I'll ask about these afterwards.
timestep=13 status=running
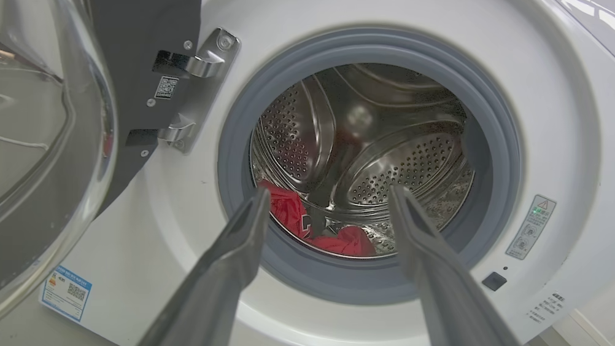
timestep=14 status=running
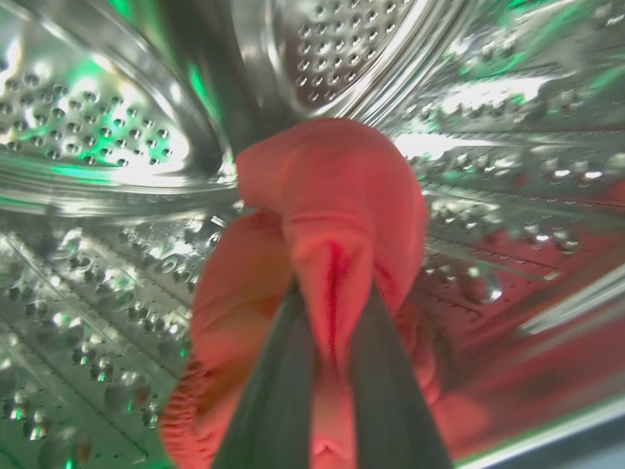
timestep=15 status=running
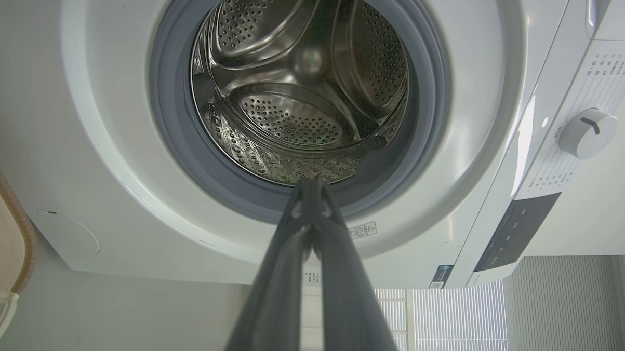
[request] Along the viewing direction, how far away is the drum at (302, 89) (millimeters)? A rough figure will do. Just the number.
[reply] 663
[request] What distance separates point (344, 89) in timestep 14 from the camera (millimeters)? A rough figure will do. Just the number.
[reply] 322
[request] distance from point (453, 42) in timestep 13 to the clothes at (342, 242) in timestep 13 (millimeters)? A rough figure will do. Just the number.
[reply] 373
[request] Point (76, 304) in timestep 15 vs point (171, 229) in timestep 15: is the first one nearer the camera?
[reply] no
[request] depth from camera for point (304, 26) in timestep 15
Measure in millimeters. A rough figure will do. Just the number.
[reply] 572
